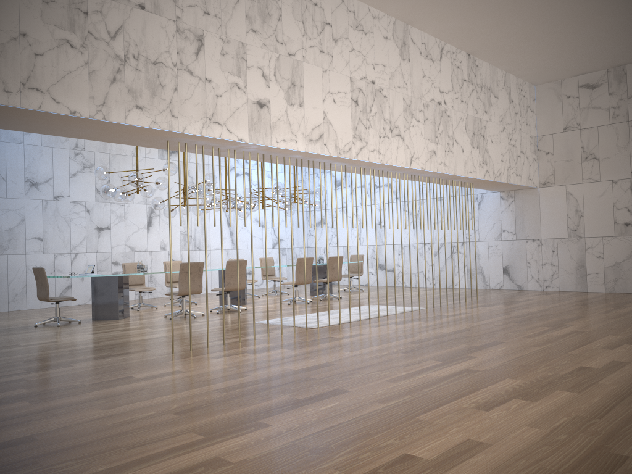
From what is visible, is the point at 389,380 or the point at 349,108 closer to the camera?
the point at 389,380

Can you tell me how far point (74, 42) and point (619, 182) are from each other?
37.1ft

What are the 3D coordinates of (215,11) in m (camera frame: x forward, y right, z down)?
(6.53, -1.20, -2.69)

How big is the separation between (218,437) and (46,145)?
11.5 metres

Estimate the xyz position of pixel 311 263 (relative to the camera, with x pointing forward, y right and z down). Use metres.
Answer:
(11.96, -0.10, 0.59)

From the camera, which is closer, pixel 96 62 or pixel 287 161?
pixel 96 62

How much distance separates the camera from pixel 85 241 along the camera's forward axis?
13327 mm

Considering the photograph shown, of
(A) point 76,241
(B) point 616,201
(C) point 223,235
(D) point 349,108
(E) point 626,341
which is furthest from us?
(C) point 223,235

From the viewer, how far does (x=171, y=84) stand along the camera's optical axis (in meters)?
6.06

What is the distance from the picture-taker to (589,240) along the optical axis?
1249 centimetres

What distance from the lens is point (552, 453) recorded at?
2942 millimetres

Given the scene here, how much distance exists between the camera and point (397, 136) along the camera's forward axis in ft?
29.9

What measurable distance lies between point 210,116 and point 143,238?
28.8 feet

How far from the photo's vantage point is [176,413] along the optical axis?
153 inches

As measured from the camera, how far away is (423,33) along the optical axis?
982cm

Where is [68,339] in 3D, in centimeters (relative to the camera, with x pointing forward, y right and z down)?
(759, -343, 143)

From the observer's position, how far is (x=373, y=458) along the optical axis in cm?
295

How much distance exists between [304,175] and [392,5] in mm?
10383

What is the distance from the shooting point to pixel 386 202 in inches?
649

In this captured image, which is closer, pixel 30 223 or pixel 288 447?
pixel 288 447

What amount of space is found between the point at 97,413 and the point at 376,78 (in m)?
6.64

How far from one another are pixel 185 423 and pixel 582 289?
11.4 meters

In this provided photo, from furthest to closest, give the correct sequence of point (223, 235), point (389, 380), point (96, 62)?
point (223, 235)
point (96, 62)
point (389, 380)
